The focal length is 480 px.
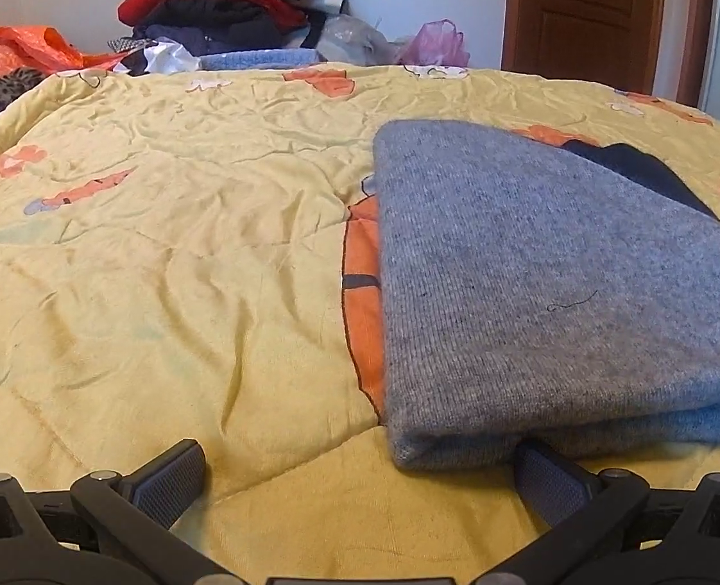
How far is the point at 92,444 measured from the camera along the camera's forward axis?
0.140 metres

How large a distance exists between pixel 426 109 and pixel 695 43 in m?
1.262

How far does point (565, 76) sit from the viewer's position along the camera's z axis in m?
2.163

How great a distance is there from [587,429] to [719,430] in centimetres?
6.2

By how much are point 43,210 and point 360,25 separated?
5.773 feet

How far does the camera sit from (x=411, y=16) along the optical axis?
2081 millimetres

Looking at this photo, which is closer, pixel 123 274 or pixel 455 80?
pixel 123 274

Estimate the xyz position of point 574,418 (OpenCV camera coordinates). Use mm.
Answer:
(64, 37, 130)

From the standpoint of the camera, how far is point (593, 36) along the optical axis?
2028mm

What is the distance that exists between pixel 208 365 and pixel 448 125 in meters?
0.206

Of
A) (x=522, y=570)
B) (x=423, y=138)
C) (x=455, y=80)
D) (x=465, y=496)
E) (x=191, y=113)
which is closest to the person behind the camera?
(x=522, y=570)

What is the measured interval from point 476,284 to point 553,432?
66 mm

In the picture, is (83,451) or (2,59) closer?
(83,451)

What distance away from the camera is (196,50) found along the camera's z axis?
1421mm

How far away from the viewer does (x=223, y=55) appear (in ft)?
2.857

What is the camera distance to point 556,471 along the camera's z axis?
0.347 ft

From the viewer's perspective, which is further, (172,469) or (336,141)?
(336,141)

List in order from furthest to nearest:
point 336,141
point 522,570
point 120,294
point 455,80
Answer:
point 455,80
point 336,141
point 120,294
point 522,570

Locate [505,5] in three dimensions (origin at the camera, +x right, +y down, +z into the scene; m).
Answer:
(0.720, -1.454, 2.019)

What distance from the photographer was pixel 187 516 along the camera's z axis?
4.87 inches

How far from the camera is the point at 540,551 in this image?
64 millimetres

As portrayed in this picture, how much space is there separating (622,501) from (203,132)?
1.452ft

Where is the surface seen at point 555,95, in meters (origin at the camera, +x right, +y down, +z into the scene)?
(0.282, -0.292, 0.617)
